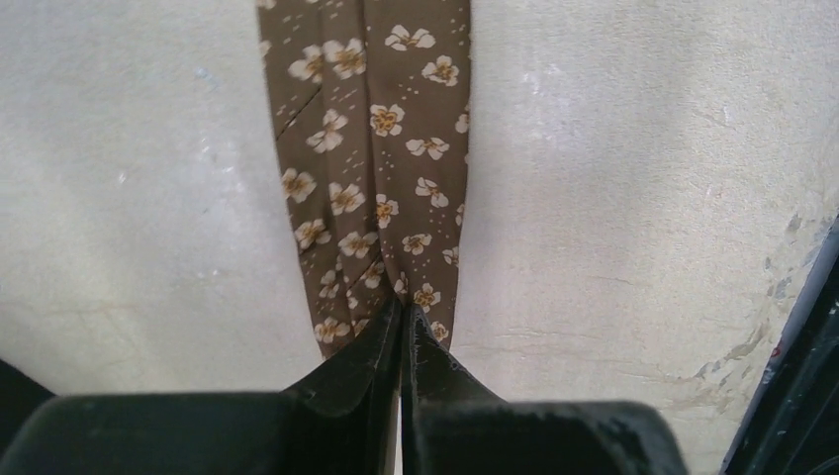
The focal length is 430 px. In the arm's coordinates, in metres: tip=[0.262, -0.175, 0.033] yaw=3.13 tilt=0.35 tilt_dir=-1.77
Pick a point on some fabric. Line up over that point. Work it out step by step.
Fabric: pixel (365, 56)
Spot straight below the gripper: (403, 287)
Gap right in the image ≈ -0.010 m
Gap up in the image ≈ 0.080 m
Image right, in the arm's axes = (cos(yaw), sin(yaw)) = (cos(3.13), sin(3.13)) = (-1.000, 0.012)
Image up, in the arm's axes = (-sin(yaw), cos(yaw)) = (-0.012, -1.000)
Move = gap right * image right + gap up * image up = -0.010 * (-1.000, 0.012) + 0.080 * (-0.012, -1.000) = (0.009, -0.080) m
Target = tip + move = (0.262, -0.175) + (0.009, -0.080) = (0.271, -0.255) m
Distance to move = sqrt(0.009^2 + (-0.080)^2) = 0.081 m
Lined up before moving (within 0.02 m)? 0.081 >= 0.02, so no
